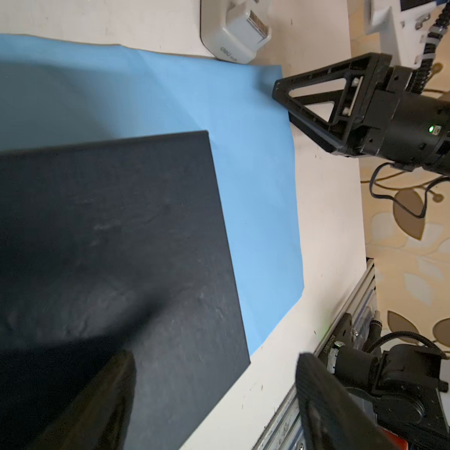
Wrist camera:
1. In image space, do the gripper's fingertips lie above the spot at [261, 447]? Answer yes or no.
Yes
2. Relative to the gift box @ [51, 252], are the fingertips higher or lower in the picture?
Lower
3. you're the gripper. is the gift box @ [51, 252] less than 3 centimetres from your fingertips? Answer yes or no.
No
